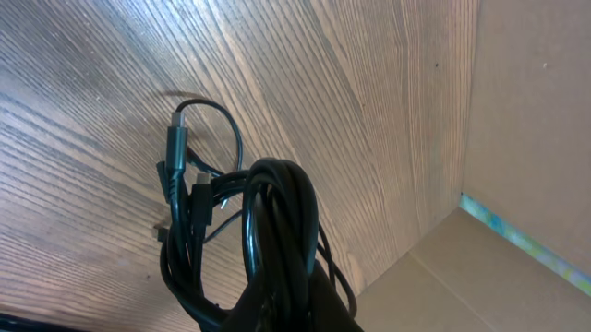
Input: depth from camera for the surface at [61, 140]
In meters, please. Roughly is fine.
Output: 0.26m
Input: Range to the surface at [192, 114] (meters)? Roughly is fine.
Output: 0.31m
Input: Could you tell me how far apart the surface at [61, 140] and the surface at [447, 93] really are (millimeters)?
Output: 582mm
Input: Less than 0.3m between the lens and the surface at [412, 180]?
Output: no
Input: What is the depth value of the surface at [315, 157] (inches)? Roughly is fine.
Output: 18in
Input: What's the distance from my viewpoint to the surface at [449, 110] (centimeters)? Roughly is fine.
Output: 59cm
